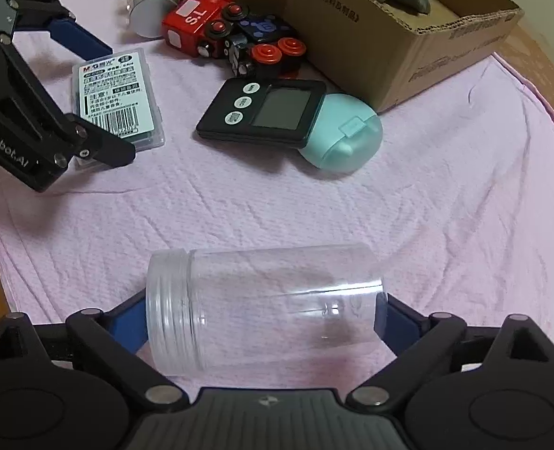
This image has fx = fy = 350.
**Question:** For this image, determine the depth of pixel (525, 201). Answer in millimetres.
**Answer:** About 221 mm

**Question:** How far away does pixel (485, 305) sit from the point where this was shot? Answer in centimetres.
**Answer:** About 18.2 cm

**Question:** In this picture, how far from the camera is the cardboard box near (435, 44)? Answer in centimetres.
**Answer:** About 18.2 cm

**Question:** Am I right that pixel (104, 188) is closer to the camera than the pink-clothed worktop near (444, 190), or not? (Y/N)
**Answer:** Y

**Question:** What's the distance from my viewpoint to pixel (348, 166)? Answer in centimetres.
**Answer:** About 19.6 cm

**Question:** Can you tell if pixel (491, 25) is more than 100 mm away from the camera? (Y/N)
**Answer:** Y

